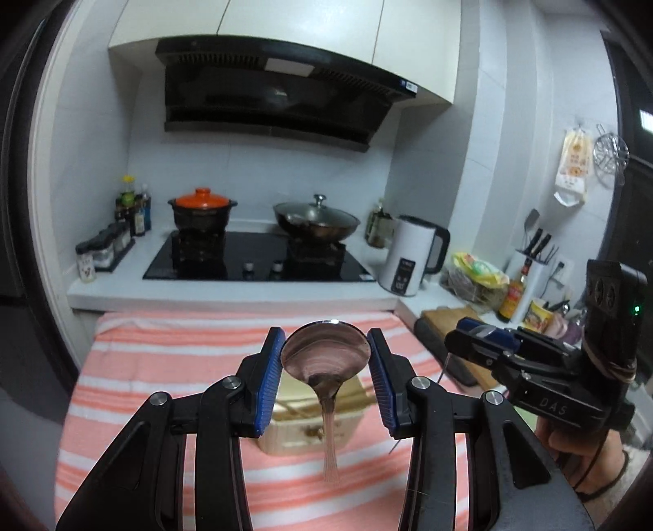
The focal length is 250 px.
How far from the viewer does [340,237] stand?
873 mm

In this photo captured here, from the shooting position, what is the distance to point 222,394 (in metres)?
0.071

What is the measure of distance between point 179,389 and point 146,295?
28.0 cm

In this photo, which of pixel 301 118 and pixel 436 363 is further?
pixel 301 118

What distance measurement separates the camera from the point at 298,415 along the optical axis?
0.302 m

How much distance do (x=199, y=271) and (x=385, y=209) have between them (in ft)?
3.062

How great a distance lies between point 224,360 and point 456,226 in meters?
0.881

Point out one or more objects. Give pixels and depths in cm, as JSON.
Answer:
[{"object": "polished steel spoon", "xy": [324, 361], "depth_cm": 10.5}]

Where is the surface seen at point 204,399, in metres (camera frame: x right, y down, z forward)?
(-0.039, 0.042, 0.068)

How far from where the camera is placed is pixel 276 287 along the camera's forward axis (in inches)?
27.82

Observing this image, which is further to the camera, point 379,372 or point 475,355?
point 475,355

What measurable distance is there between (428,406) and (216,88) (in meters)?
0.992

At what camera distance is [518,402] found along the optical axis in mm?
102

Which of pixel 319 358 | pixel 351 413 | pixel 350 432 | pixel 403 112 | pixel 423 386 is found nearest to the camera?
pixel 423 386

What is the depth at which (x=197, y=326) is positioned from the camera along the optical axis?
537mm

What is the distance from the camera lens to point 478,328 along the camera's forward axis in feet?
0.570

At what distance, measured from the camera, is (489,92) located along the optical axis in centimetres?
63.0

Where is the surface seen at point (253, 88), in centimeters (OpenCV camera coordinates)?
(-25.2, -64.5, 69.9)
